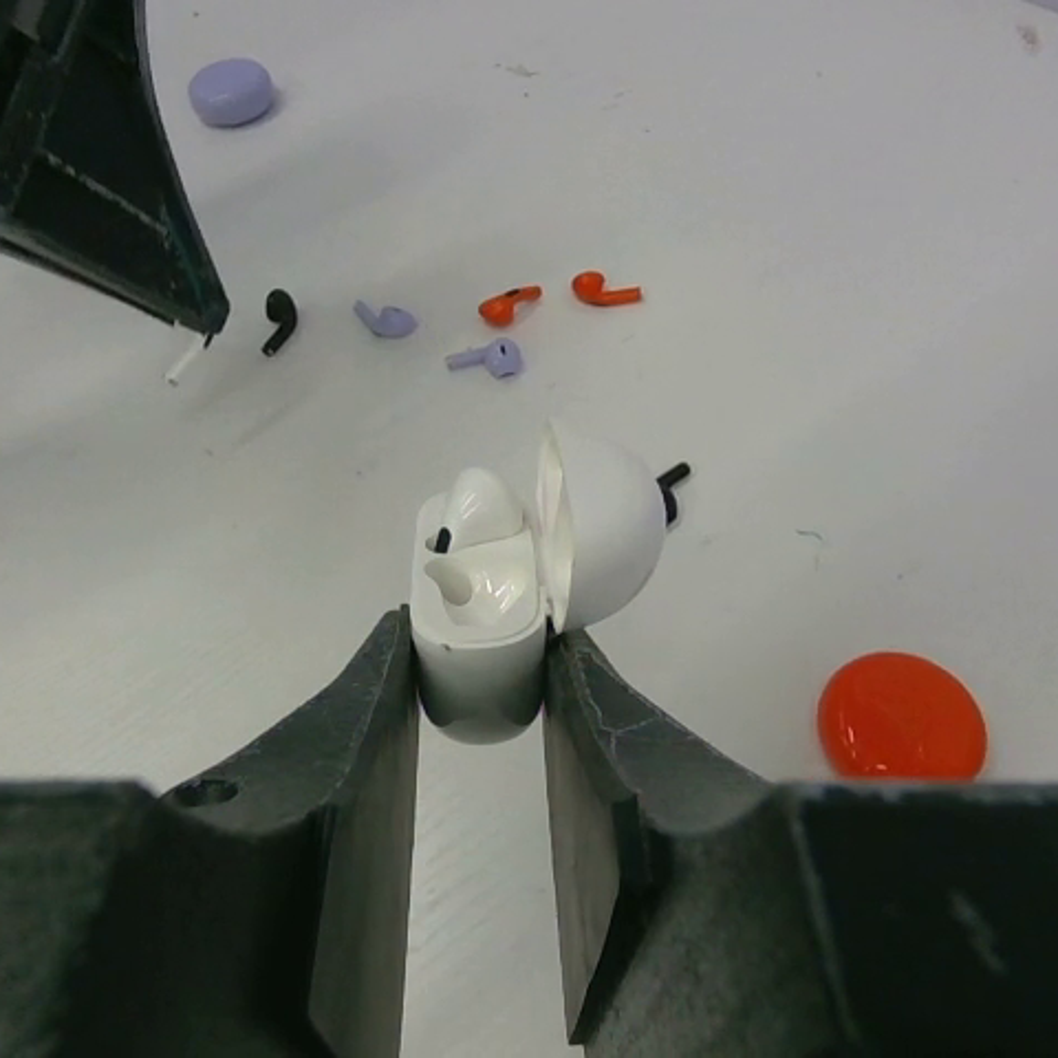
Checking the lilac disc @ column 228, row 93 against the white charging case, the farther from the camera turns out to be the lilac disc.
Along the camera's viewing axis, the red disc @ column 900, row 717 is 0.261 m out.
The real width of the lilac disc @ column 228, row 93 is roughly 0.048 m.
